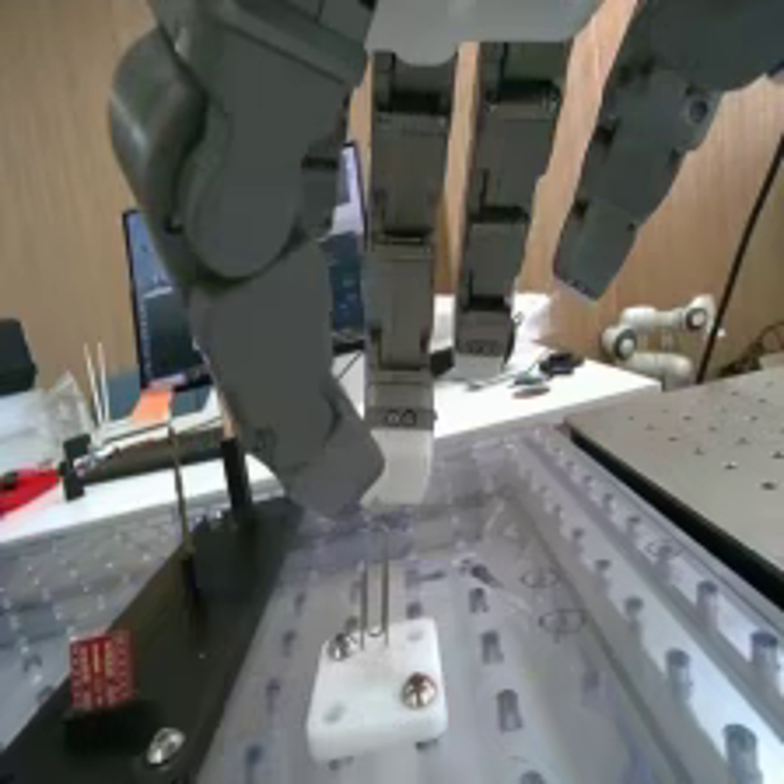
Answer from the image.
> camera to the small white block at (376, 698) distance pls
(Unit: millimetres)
137 mm
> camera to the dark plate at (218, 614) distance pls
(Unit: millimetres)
198 mm
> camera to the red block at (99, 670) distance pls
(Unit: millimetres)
150 mm
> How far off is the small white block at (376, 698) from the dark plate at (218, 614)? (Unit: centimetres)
9.1 cm
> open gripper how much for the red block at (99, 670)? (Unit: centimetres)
1.9 cm
